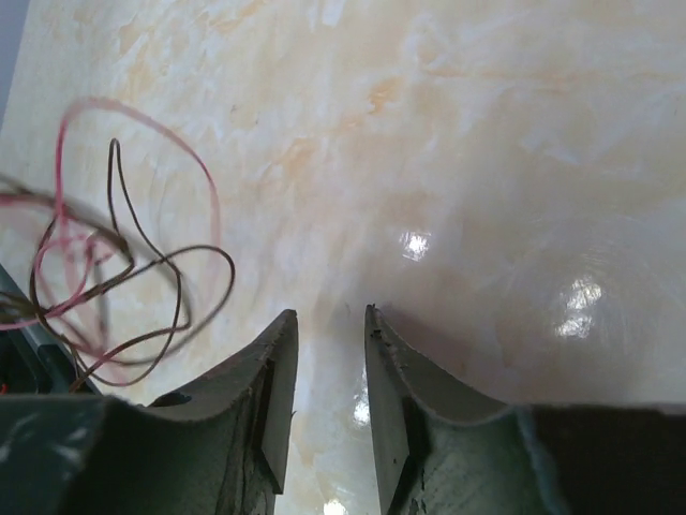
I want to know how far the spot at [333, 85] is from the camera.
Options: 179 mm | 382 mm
179 mm
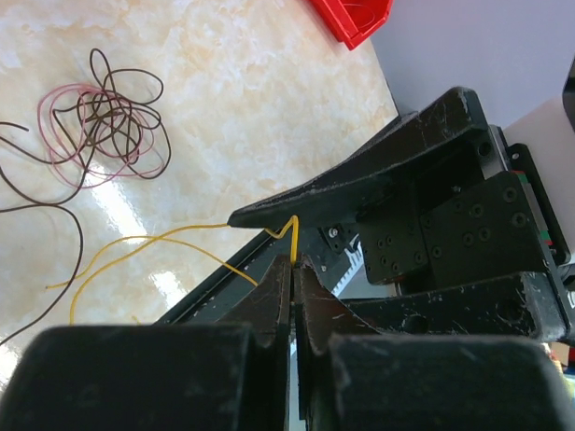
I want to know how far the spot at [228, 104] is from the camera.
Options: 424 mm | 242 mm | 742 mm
424 mm
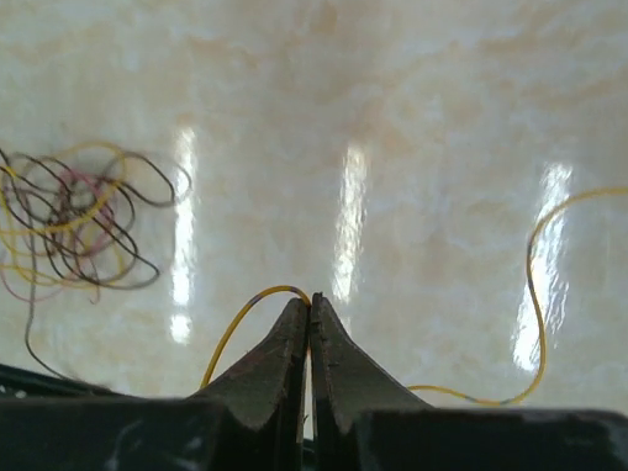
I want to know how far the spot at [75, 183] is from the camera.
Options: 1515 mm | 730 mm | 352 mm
352 mm
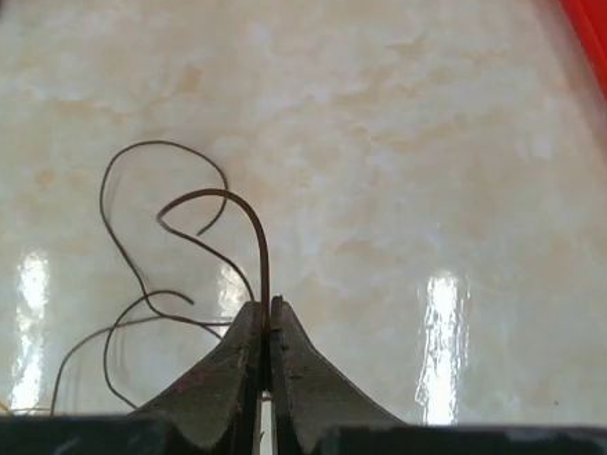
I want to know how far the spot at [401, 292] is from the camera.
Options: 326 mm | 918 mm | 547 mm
326 mm
